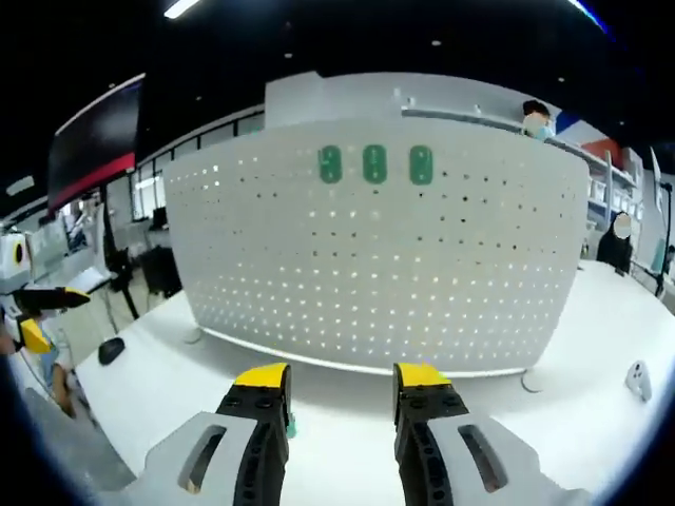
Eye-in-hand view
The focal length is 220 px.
**Question:** What's the z-distance of point (x=219, y=381) from the camera in m? Round it.
**Answer:** around 0.30 m

**Question:** Camera-to-point (x=192, y=391) range in m? Round it.
**Answer:** around 0.27 m

**Question:** Pick the nearer of point (x=313, y=200) and point (x=216, y=239).
**Answer:** point (x=313, y=200)

